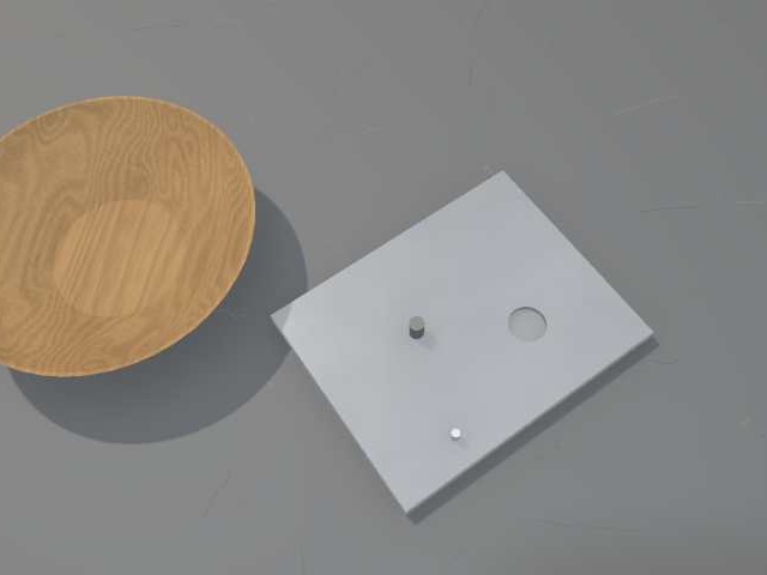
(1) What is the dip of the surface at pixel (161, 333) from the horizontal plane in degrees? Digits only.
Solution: 40
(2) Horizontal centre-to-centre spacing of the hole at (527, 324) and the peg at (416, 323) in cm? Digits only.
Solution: 5.7
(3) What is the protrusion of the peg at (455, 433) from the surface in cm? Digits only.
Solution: 0.7
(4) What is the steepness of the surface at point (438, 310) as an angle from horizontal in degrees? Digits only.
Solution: 0
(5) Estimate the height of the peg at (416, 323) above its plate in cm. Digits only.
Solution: 1.2
